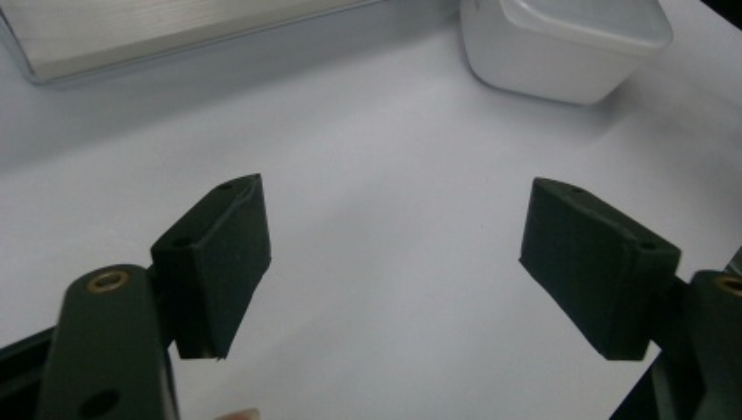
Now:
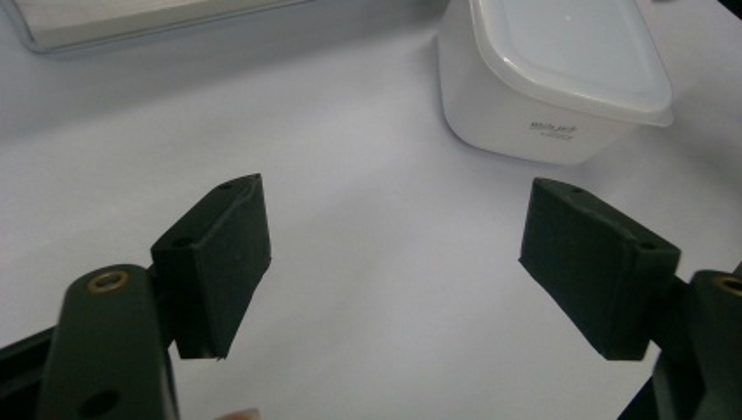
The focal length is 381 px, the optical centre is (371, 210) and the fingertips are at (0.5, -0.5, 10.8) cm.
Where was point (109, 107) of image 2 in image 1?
[108, 132]
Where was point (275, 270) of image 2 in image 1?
[277, 273]
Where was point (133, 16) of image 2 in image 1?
[130, 45]
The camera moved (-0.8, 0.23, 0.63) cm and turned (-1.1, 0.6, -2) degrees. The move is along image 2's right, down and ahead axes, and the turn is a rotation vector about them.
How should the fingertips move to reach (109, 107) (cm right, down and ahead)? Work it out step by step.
In image 1: (108, 132)
Lens distortion: small
Without the rotation = (108, 132) rotated by (1.1, -0.6, 2) degrees = (104, 114)
Disparity in y = 114 - 107 = 7 px, too small to triangulate
Depth: about 18.2 cm
Right of the camera = (x - centre x) * depth / focal length = (109 - 371) * 18.2 / 381 = -12.5 cm
Down from the camera = (y - centre y) * depth / focal length = (107 - 210) * 18.2 / 381 = -4.9 cm
From the fingertips = (right, down, depth) - fingertips = (-12.5, -4.9, 18.2) - (0.5, -0.5, 10.8) = (-13.0, -4.4, 7.4) cm
Between the fingers? no
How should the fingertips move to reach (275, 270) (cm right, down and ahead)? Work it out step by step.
In image 1: (277, 273)
Lens distortion: small, but the shift is too small to rely on once the turn is undone
Depth: about 16.8 cm
Right of the camera = (x - centre x) * depth / focal length = (275 - 371) * 16.8 / 381 = -4.2 cm
Down from the camera = (y - centre y) * depth / focal length = (270 - 210) * 16.8 / 381 = 2.6 cm
From the fingertips = (right, down, depth) - fingertips = (-4.2, 2.6, 16.8) - (0.5, -0.5, 10.8) = (-4.7, 3.1, 6.0) cm
Between the fingers? no
